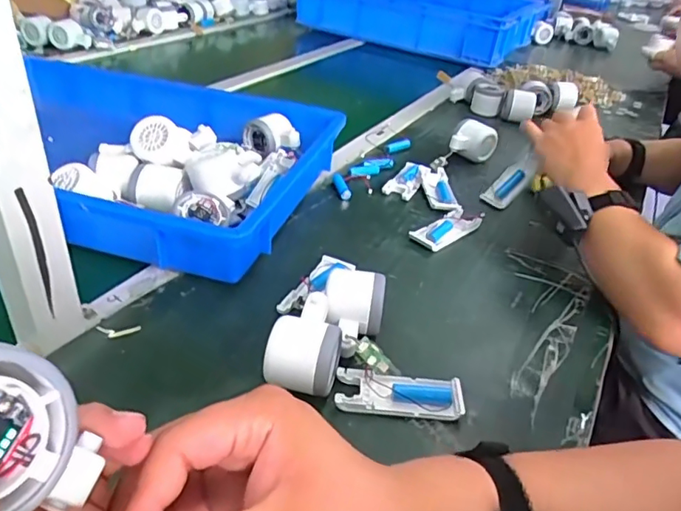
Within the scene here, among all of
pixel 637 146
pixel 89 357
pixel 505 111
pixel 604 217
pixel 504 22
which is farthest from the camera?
pixel 504 22

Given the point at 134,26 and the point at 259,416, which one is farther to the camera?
the point at 134,26

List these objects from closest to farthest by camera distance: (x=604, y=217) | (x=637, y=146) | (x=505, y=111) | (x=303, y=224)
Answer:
(x=604, y=217), (x=303, y=224), (x=637, y=146), (x=505, y=111)

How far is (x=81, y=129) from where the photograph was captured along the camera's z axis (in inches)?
30.21

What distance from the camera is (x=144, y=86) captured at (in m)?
0.832

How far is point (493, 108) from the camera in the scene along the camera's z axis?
103.1 centimetres

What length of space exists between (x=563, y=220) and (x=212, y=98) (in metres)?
0.536

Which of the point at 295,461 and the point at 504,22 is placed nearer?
the point at 295,461

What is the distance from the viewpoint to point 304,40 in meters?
1.452

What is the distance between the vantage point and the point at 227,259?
1.748 feet

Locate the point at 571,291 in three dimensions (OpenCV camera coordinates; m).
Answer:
(0.256, 0.040, 0.602)

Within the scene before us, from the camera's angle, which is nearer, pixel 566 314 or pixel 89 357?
pixel 89 357

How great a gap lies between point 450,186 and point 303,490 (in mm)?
604

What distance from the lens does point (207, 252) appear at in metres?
0.528

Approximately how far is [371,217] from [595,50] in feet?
4.162

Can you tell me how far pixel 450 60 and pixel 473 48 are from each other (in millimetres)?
63

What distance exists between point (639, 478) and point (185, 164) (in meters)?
0.533

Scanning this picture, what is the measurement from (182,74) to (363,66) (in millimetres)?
557

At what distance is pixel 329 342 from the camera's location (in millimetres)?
450

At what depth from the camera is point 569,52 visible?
5.317 feet

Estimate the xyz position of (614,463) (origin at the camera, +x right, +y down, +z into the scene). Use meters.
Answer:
(0.176, 0.133, 0.347)

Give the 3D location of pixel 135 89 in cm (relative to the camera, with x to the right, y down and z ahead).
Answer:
(-31.7, -25.7, 83.9)

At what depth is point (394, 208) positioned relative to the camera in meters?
0.736
